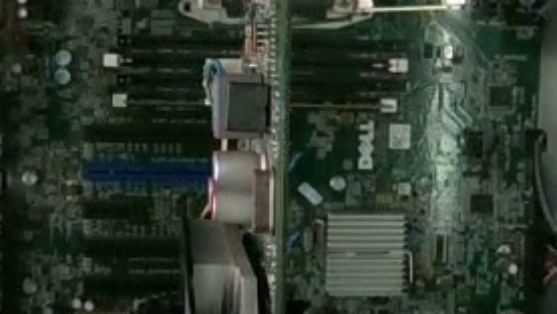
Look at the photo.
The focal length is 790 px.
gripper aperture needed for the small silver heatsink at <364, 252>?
4.3 cm
